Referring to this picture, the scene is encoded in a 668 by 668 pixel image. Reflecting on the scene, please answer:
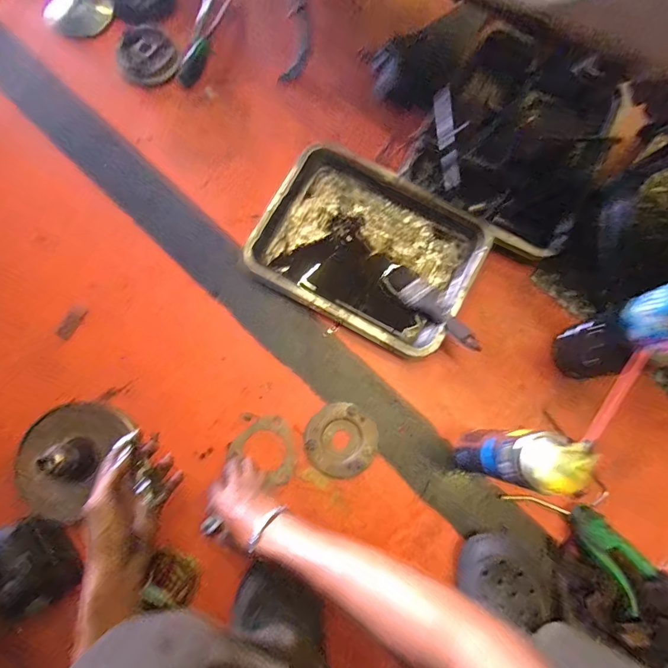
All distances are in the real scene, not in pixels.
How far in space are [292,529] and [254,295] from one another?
1.202 ft

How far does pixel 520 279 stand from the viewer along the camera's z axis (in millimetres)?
640

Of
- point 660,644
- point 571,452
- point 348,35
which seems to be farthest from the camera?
point 348,35

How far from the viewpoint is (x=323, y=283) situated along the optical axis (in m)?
0.64

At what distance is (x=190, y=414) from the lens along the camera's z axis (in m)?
0.60

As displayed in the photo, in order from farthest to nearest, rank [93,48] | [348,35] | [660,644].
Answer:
[93,48]
[348,35]
[660,644]

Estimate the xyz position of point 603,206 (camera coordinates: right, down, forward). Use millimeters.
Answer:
(428, -202, 599)

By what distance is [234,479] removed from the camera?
50.8 centimetres

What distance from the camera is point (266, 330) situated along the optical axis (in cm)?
63.6

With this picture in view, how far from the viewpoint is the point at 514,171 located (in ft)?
2.04

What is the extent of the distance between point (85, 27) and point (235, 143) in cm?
52.0

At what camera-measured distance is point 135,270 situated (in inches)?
26.19

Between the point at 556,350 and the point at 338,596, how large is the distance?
494 mm

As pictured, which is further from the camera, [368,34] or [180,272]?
[368,34]

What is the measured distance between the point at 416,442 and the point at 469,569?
17.8cm

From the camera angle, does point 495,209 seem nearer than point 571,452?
No

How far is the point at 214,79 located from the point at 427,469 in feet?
2.71

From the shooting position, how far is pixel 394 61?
2.237ft

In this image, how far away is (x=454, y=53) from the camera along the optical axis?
0.70 meters

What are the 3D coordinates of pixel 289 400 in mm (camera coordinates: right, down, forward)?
(-71, 105, 599)

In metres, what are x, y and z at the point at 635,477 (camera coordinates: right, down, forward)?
(0.465, 0.222, 0.583)

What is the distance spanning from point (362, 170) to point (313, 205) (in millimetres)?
102
